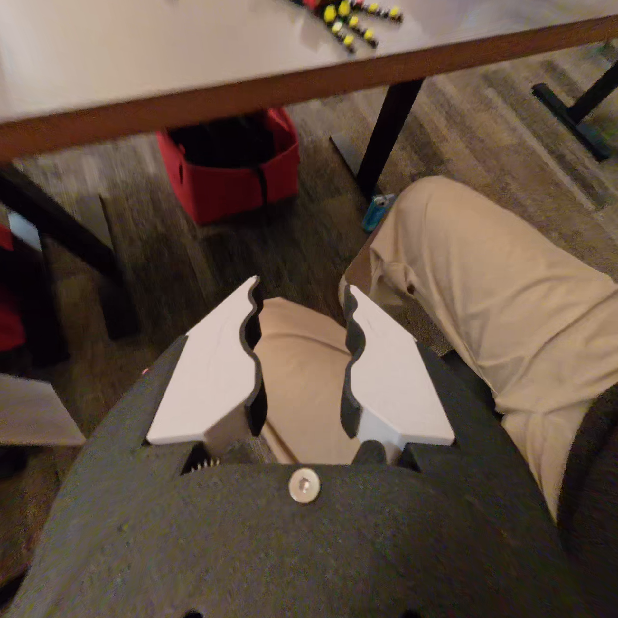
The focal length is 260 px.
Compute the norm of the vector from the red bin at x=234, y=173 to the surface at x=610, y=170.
Roughly 189.9 centimeters
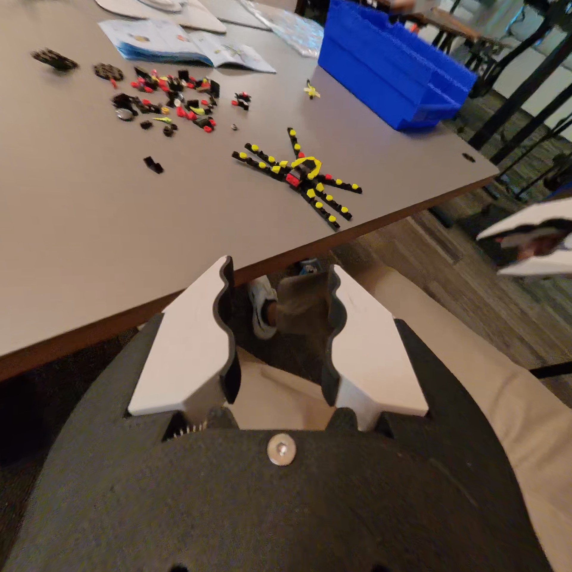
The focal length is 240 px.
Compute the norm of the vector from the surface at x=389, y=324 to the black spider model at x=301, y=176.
Roughly 23.8 centimeters
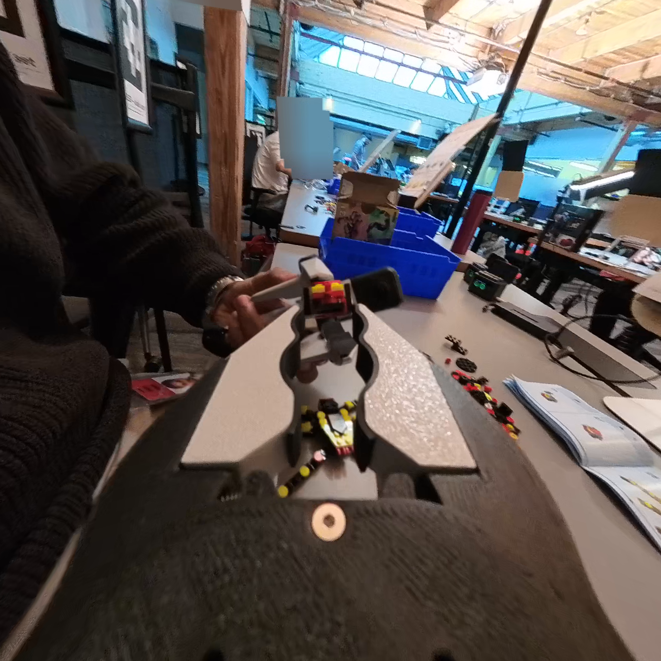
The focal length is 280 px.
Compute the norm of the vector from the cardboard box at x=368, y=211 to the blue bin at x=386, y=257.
Roughly 12.3 centimeters
